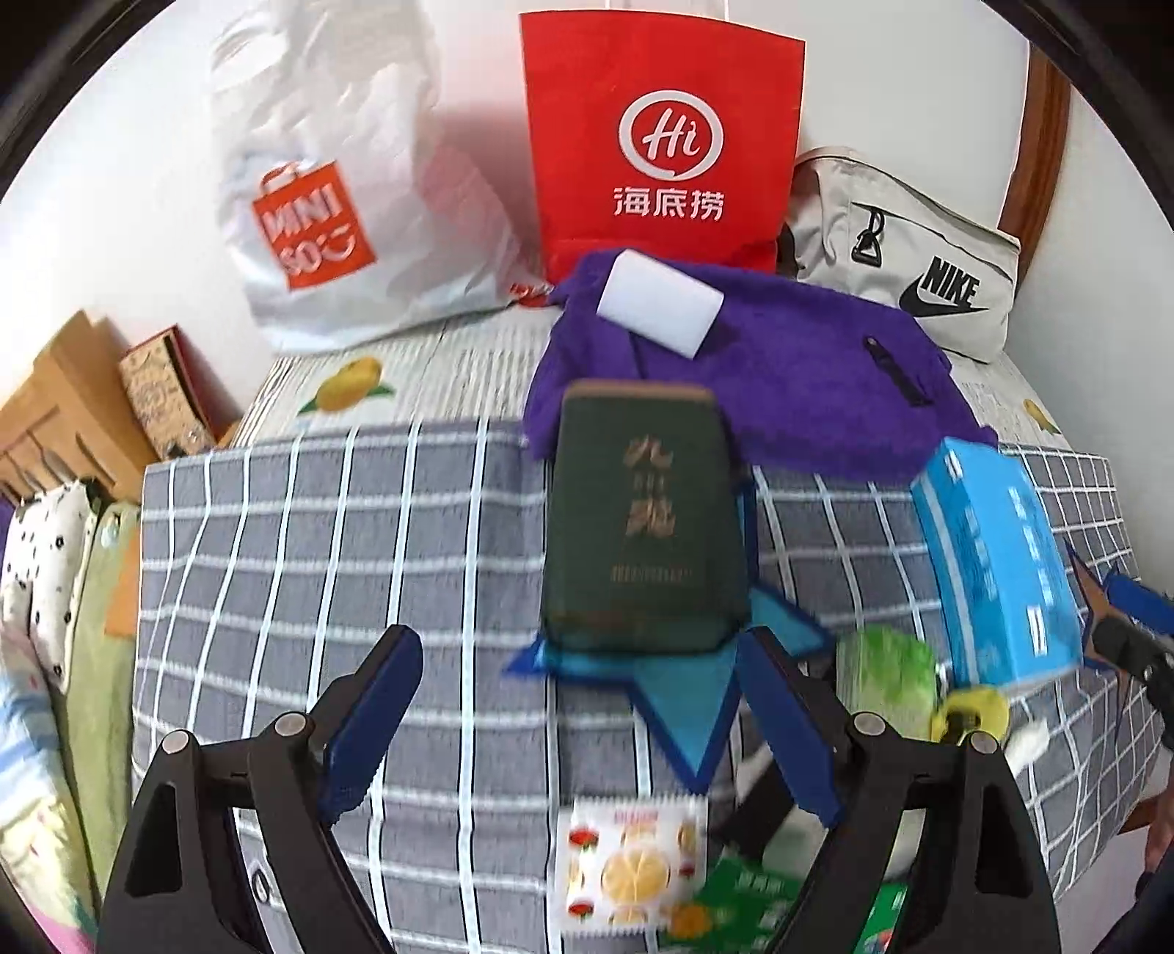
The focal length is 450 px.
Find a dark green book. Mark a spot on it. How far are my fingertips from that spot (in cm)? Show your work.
Where the fingertips would meet: pixel (578, 627), depth ≈ 13.1 cm
Dark green book: pixel (646, 558), depth ≈ 16.4 cm
Ahead = object depth − fingertip depth = 16.4 − 13.1 = 3.3 cm
Right of the fingertips ≈ 2.5 cm
Down from the fingertips ≈ -1.7 cm
Straight-line distance = √(ahead² + right² + down²) = √(3.3² + 2.5² + (-1.7)²) = 4.5 cm
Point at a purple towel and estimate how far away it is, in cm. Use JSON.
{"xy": [825, 382], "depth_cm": 30.9}
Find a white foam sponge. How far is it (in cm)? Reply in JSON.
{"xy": [650, 299], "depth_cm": 29.1}
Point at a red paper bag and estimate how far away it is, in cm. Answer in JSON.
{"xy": [687, 177], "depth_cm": 29.4}
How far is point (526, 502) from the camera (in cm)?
24.7
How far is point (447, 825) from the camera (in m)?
0.155
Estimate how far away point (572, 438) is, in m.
0.199
